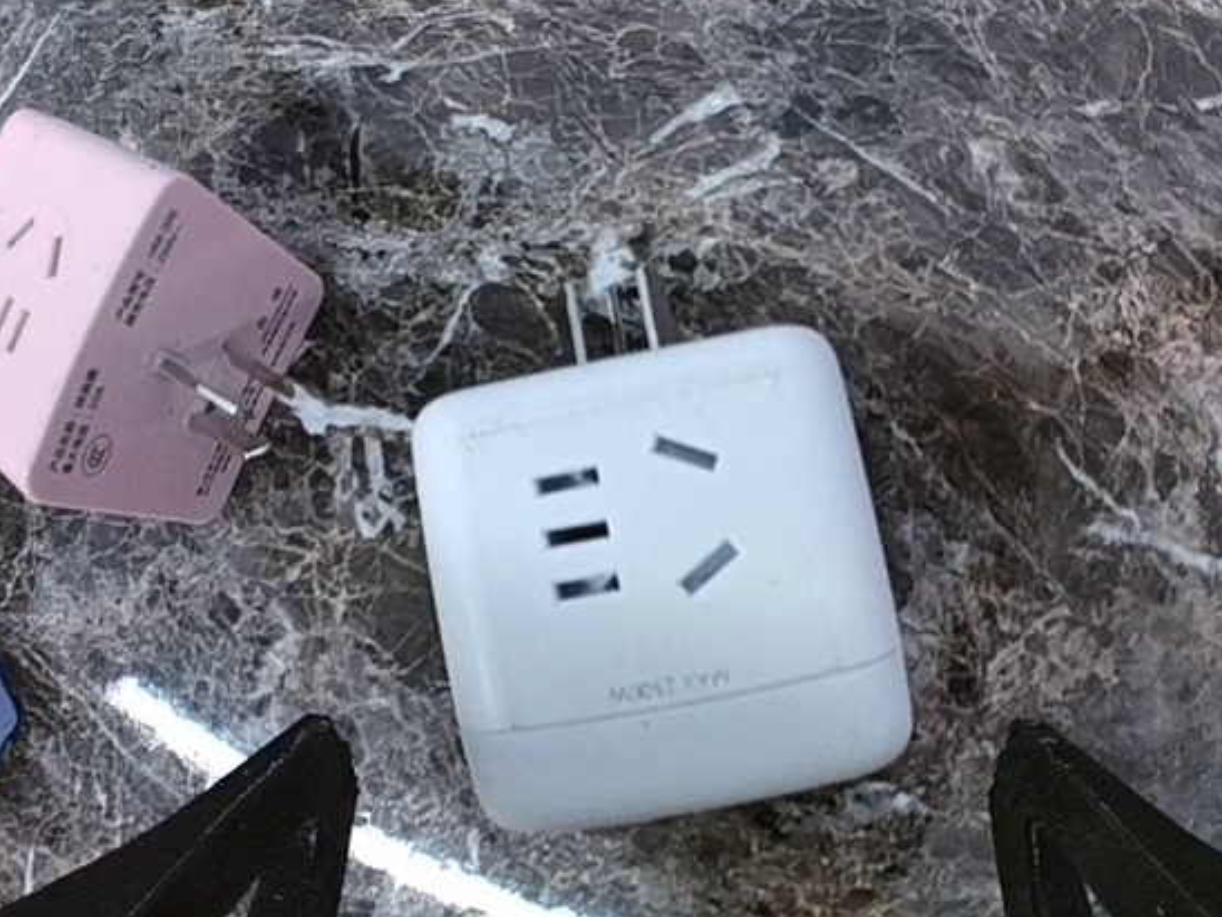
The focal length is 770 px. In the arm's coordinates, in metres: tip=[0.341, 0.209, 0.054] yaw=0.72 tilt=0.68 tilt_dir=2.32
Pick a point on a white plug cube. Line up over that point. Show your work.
White plug cube: at (661, 563)
Where the gripper would land: (675, 774)
Error right in the picture ≈ -0.001 m
Error up in the picture ≈ 0.029 m
Picture right, in the arm's axes = (cos(yaw), sin(yaw)) = (cos(0.72), sin(0.72)) = (0.752, 0.659)
Picture up, in the arm's axes = (-sin(yaw), cos(yaw)) = (-0.659, 0.752)
Move = error right × picture right + error up × picture up = -0.001 × (0.752, 0.659) + 0.029 × (-0.659, 0.752) = (-0.020, 0.021) m
New position = tip + move = (0.341, 0.209) + (-0.020, 0.021) = (0.321, 0.230) m
Distance to move = √((-0.020)² + 0.021²) = 0.029 m
Already lined up (within 0.02 m)? 0.029 ≥ 0.02, so no
